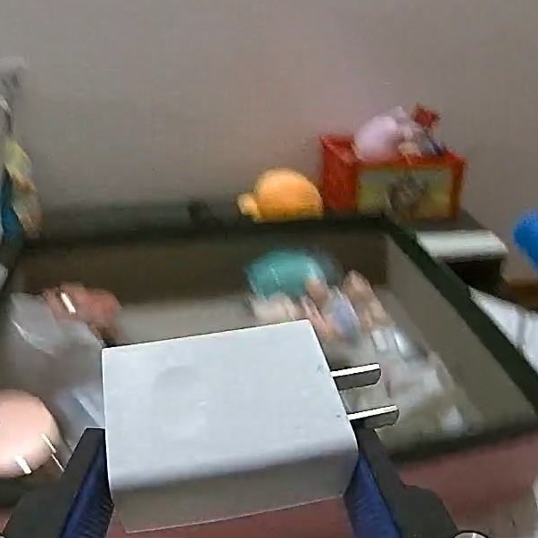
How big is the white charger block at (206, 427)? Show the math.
Real span ≈ 4.9 cm
Edges: (106, 442), (344, 408)
Span in pixels = √((344 - 106)² + (442 - 408)²) = 240 px
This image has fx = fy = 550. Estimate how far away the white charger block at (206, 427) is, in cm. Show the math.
Distance from the camera = focal length · real span / span in pixels = 550 · 4.9 / 240 = 11.2 cm
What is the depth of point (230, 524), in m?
0.208
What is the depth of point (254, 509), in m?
0.108
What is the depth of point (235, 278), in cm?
40.3
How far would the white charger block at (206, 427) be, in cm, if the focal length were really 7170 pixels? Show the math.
Distance from the camera = focal length · real span / span in pixels = 7170 · 4.9 / 240 = 146.4 cm
